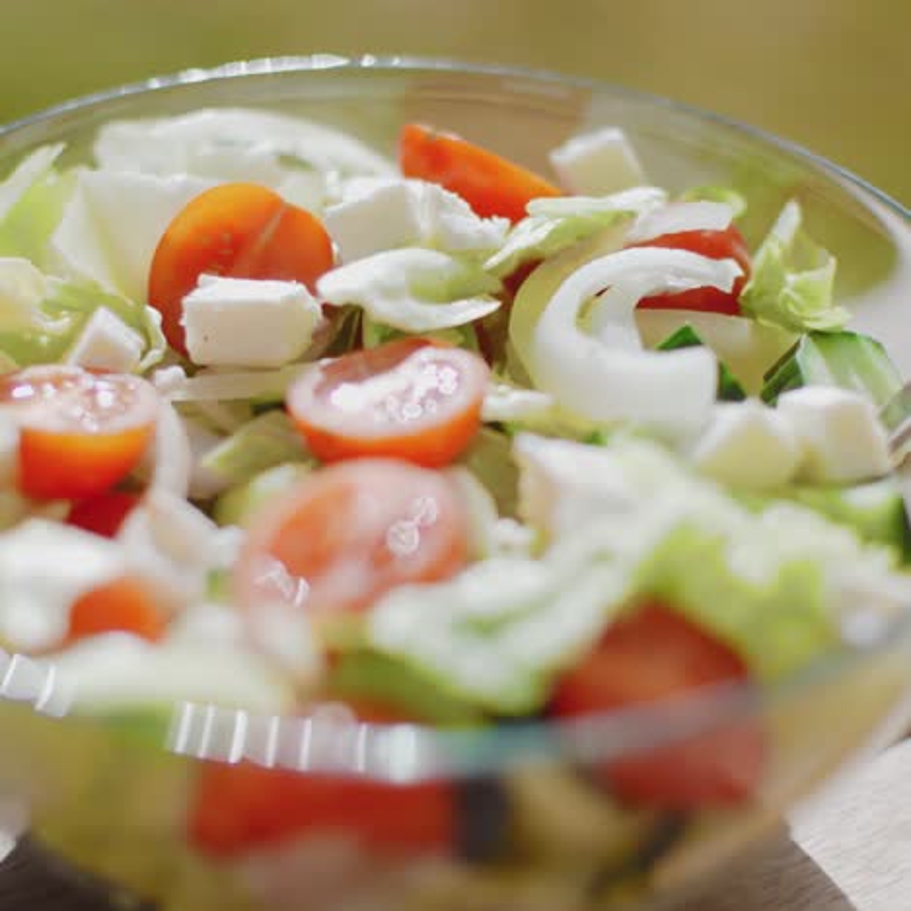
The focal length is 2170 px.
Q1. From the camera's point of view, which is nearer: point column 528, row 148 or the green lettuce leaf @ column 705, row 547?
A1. The green lettuce leaf @ column 705, row 547

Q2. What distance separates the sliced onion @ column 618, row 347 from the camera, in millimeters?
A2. 386 mm

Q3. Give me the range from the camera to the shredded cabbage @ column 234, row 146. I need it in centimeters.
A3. 44.2 cm

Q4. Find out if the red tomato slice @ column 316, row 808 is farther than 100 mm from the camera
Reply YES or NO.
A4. YES

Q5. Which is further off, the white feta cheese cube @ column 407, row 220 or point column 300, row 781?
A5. The white feta cheese cube @ column 407, row 220

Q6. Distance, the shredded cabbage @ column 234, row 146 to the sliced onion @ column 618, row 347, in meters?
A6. 0.102 m

